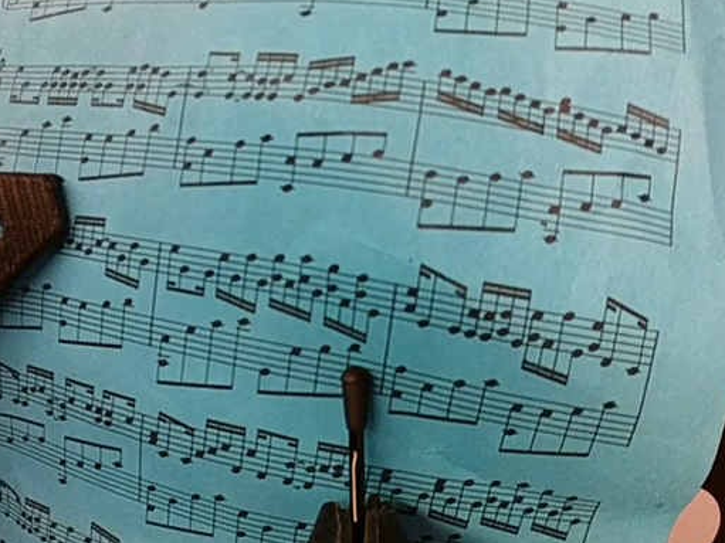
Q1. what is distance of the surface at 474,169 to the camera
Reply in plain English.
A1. That's 0.081 m.

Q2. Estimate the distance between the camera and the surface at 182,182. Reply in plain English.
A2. 0.088 m, roughly.

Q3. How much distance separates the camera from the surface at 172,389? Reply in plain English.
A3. Close to 0.089 m.

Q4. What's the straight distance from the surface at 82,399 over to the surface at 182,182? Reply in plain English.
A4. Best guess: 0.054 m.

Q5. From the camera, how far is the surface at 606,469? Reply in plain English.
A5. It's 0.077 m away.

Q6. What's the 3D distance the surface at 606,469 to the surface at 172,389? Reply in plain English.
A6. My estimate is 0.085 m.

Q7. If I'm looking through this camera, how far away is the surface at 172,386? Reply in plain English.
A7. Roughly 0.089 m.

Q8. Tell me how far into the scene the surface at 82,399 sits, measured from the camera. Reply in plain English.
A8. 0.093 m.

